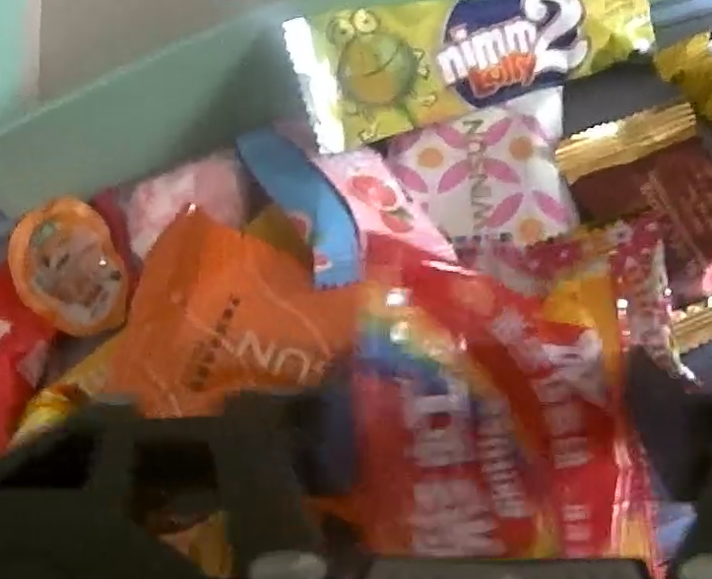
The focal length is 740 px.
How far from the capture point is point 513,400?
132 millimetres

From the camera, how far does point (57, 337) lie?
0.222 meters

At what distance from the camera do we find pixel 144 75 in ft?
0.655

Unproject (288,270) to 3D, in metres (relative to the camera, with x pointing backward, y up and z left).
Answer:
(-0.182, 0.005, 0.017)

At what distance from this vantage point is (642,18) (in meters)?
0.210

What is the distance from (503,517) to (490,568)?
0.066 m

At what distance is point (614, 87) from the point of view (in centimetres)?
22.3

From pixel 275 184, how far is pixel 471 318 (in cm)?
8.9

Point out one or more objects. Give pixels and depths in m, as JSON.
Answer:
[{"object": "rainbow bag", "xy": [493, 437], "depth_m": 0.131}]

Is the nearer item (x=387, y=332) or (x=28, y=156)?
(x=387, y=332)

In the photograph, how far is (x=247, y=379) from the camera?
0.166m

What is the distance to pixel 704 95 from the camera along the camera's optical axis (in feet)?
0.675

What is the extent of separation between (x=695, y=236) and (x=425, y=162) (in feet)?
0.268

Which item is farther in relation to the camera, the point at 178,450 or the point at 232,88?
the point at 232,88

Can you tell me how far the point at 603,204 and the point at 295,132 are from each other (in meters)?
0.094

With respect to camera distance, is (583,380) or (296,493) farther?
(583,380)

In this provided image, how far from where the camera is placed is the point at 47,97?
0.279 meters

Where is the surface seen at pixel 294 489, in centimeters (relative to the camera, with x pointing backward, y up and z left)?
(-8.0, -2.2, 0.7)
